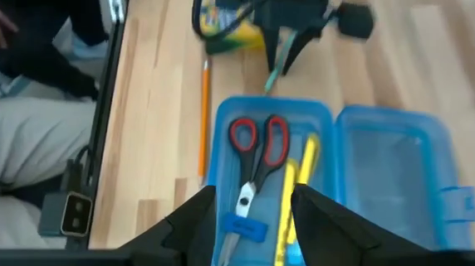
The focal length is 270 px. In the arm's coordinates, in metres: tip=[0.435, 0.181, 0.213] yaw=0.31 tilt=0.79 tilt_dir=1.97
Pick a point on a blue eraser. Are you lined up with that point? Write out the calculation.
Blue eraser: at (242, 228)
Where the gripper would land, going straight down: (254, 247)
Error right in the picture ≈ -0.014 m
Error up in the picture ≈ 0.020 m
Picture right, in the arm's axes = (cos(yaw), sin(yaw)) = (cos(0.31), sin(0.31)) = (0.952, 0.305)
Picture up, in the arm's axes = (-sin(yaw), cos(yaw)) = (-0.305, 0.952)
Move = error right × picture right + error up × picture up = -0.014 × (0.952, 0.305) + 0.020 × (-0.305, 0.952) = (-0.019, 0.015) m
Goal = tip + move = (0.435, 0.181) + (-0.019, 0.015) = (0.416, 0.196) m
Distance to move = √((-0.019)² + 0.015²) = 0.024 m
Lined up (within 0.02 m)? 0.024 ≥ 0.02, so no
